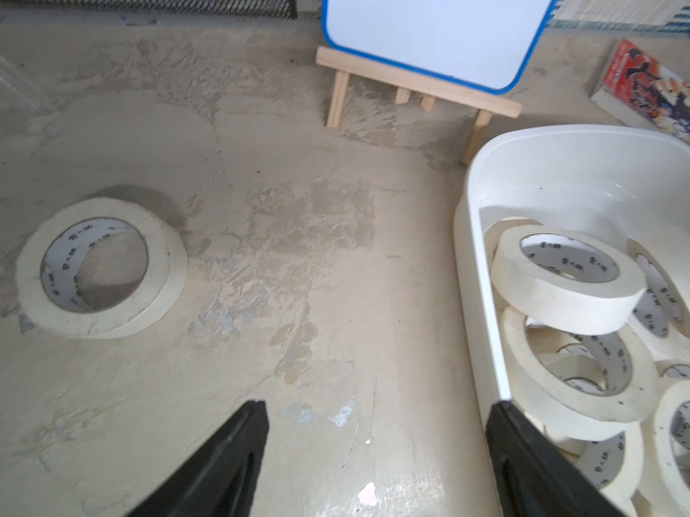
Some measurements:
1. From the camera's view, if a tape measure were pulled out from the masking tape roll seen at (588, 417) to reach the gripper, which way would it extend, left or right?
Left.
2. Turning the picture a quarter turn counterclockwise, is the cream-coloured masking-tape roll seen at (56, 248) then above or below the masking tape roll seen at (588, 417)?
Below.
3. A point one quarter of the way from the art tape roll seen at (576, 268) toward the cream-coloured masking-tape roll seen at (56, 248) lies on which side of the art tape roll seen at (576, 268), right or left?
Left.
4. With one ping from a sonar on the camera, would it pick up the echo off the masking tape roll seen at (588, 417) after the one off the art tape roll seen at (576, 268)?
No.
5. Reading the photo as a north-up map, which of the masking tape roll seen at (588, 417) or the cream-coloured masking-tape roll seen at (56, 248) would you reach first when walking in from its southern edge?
The masking tape roll.
